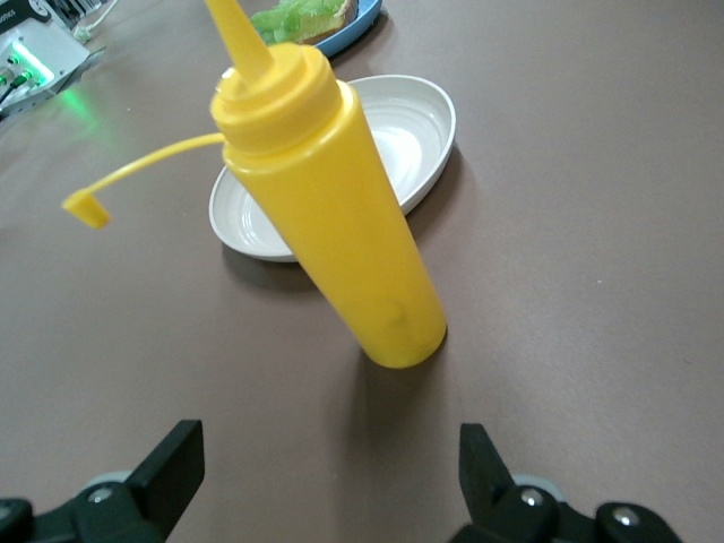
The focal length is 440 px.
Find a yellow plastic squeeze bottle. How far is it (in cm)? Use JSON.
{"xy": [300, 149], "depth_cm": 12.4}
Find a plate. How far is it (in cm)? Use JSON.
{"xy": [408, 110], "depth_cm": 35.2}
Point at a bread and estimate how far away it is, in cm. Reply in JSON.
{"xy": [300, 22], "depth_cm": 50.1}
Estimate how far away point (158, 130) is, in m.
0.55
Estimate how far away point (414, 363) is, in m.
0.22
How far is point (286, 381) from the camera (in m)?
0.24
